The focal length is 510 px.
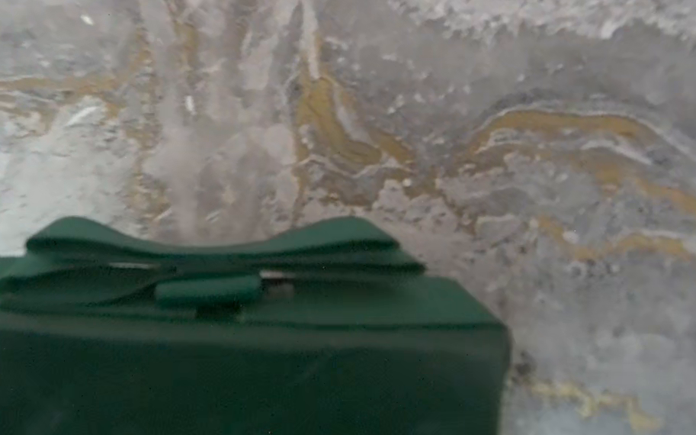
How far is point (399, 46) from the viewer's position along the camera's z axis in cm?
12.3

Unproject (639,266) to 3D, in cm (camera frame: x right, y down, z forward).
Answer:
(5.7, 0.8, 12.5)

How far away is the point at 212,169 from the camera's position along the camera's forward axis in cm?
12.8

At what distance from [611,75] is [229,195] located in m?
0.09

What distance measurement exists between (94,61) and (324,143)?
0.07 metres

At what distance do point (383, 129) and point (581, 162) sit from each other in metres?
0.04

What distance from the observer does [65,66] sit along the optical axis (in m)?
0.13

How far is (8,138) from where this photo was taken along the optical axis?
0.430 ft

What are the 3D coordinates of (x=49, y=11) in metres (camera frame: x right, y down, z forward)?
(-0.085, -0.055, 0.126)

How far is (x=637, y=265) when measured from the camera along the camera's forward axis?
0.411ft

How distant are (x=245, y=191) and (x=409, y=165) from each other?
40 millimetres

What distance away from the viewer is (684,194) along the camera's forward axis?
0.12 meters

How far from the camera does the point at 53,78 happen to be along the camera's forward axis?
0.421 ft

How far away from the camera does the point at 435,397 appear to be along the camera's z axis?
3.22 inches

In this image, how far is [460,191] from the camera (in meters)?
0.13

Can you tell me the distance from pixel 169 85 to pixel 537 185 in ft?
0.29

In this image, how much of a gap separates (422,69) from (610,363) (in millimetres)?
69

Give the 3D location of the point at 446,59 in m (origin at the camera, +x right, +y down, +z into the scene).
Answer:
(0.021, -0.034, 0.123)
